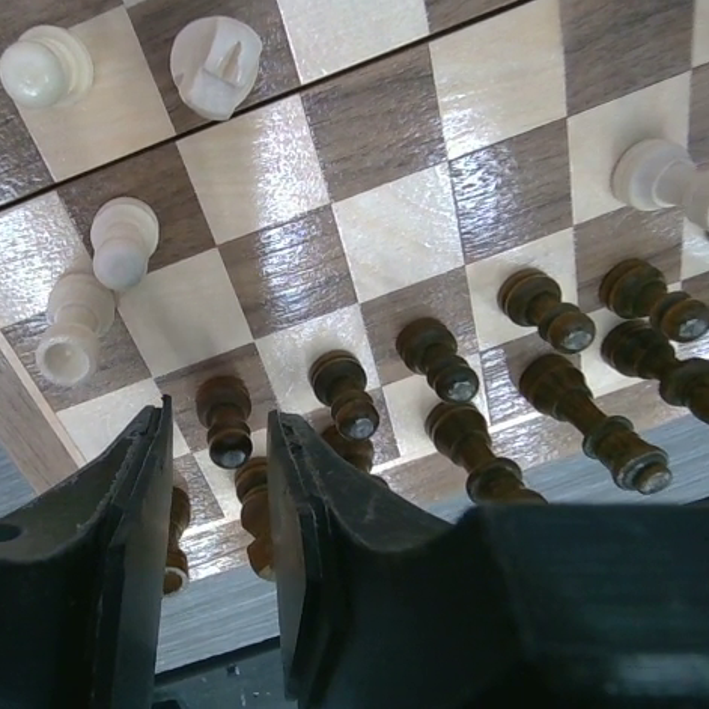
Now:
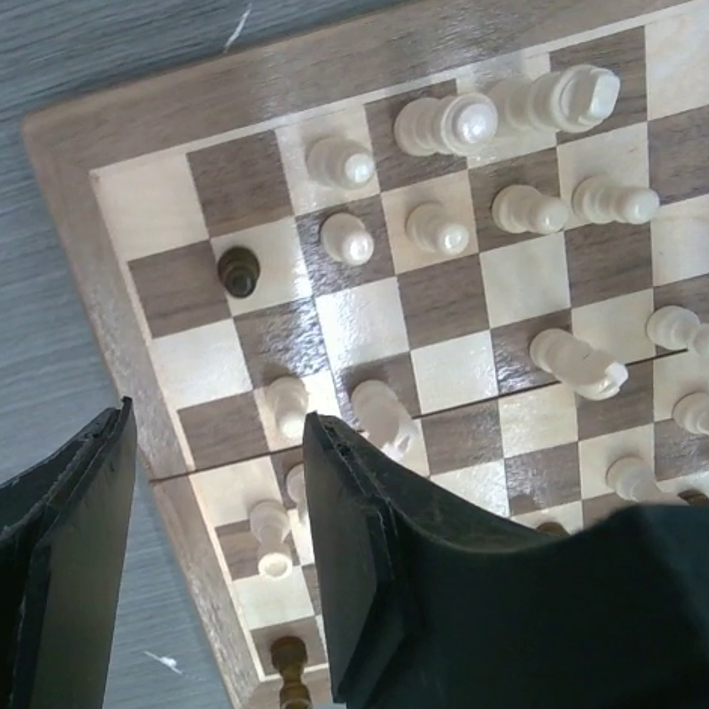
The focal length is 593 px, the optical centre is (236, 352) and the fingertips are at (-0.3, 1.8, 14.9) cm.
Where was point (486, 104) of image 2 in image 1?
out of view
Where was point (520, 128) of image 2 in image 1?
out of view
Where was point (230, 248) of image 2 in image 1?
out of view
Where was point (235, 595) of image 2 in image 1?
[62, 431]
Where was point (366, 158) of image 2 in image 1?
out of view
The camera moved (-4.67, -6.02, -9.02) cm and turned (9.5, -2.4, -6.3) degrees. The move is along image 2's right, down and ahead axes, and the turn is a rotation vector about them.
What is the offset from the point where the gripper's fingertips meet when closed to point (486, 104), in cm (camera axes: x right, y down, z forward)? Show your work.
Same point in image 1: out of view, so can't triangulate
Depth ≈ 15.0 cm
Right of the camera = (x - centre x) * depth / focal length = (486 - 236) * 15.0 / 593 = 6.3 cm
Down from the camera = (y - centre y) * depth / focal length = (104 - 352) * 15.0 / 593 = -6.3 cm
Offset = (right, down, depth) - fingertips = (6.3, -6.3, 15.0) - (-0.3, 1.8, 14.9) = (6.6, -8.1, 0.1) cm
If I closed now, would that point be between the fingertips? no
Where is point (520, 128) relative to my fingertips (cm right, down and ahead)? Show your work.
Same point in image 1: out of view, so can't triangulate
Depth ≈ 18.3 cm
Right of the camera ≈ 8.9 cm
Down from the camera ≈ -7.0 cm
Offset = (right, down, depth) - fingertips = (8.9, -7.0, 18.3) - (-0.3, 1.8, 14.9) = (9.2, -8.8, 3.4) cm
If I closed now, would that point be between the fingertips? no
